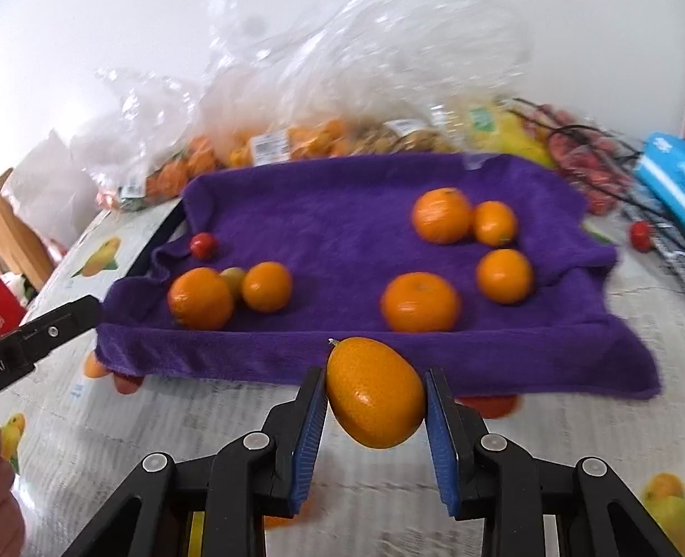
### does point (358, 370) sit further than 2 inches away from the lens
yes

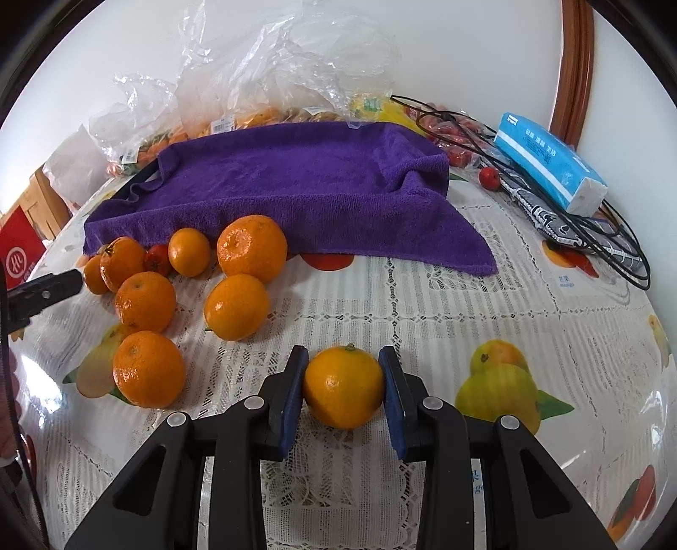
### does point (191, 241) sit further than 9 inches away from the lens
no

